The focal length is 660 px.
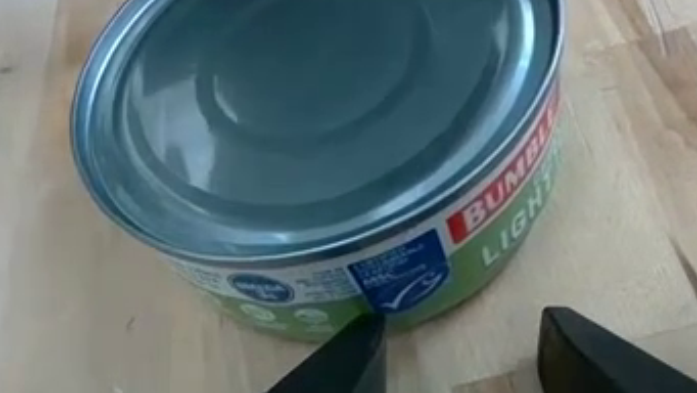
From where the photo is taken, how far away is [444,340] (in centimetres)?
11.3

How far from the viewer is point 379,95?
0.108 metres

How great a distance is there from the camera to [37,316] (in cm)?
13.9

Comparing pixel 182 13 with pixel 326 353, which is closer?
pixel 326 353

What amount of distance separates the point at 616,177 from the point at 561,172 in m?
0.010

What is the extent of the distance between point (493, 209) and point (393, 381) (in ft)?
0.113

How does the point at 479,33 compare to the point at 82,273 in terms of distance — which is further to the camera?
the point at 82,273

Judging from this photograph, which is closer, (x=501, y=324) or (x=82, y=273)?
(x=501, y=324)

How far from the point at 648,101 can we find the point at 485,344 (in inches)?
2.38

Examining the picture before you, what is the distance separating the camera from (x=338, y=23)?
12.0 cm

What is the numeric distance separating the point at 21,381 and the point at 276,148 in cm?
7.2

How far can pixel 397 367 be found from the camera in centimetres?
11.3

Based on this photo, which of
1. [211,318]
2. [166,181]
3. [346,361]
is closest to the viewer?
[346,361]

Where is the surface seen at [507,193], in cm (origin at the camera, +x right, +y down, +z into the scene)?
(2.5, 0.0, 10.1)

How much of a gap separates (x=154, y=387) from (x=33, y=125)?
0.084 m

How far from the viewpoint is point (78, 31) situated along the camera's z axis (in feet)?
0.623

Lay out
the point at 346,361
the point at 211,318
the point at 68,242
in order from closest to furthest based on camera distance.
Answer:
the point at 346,361
the point at 211,318
the point at 68,242

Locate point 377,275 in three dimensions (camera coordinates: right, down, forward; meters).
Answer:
(0.005, 0.012, 0.099)

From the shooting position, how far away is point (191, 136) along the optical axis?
0.113 m

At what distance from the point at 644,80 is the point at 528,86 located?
1.86 inches

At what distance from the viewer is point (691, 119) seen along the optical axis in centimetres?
12.4

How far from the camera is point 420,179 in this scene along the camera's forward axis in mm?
95

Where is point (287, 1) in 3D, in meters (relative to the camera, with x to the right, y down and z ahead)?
(-0.011, -0.036, 0.127)
